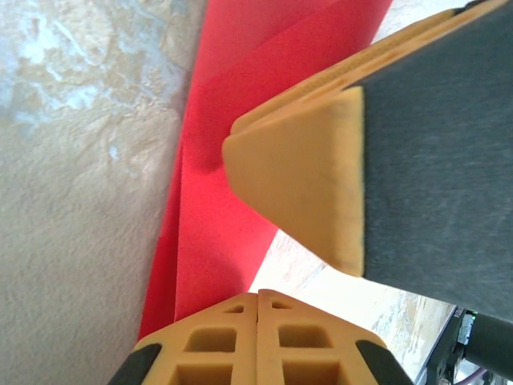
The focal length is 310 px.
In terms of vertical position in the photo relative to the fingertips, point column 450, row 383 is further down.
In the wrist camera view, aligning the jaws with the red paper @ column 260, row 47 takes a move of 0.001 m right and 0.069 m up.
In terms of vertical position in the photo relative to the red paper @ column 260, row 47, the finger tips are further down.
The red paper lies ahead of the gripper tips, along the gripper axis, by 0.035 m.
